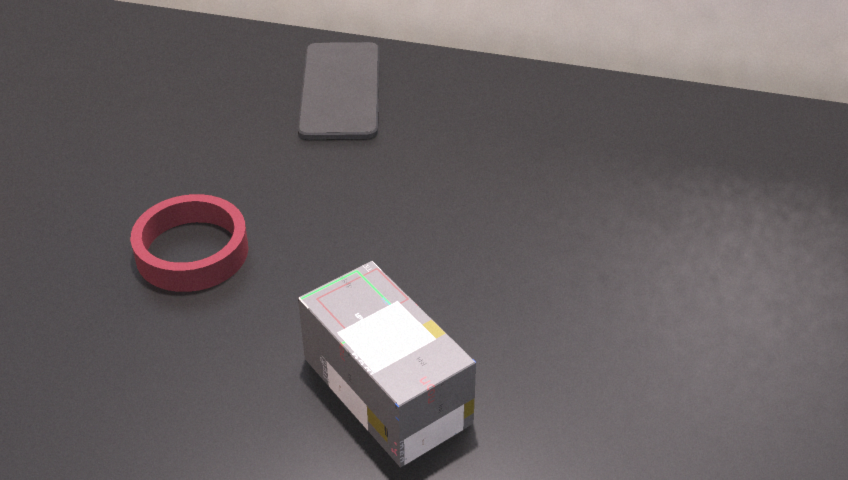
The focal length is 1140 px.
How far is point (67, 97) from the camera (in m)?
1.121
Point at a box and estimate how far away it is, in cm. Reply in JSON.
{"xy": [388, 362], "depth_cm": 77.6}
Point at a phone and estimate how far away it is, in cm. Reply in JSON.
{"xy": [340, 91], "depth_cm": 111.3}
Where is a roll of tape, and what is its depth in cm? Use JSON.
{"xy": [195, 270], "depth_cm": 90.8}
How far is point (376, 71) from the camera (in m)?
1.138
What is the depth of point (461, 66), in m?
1.159
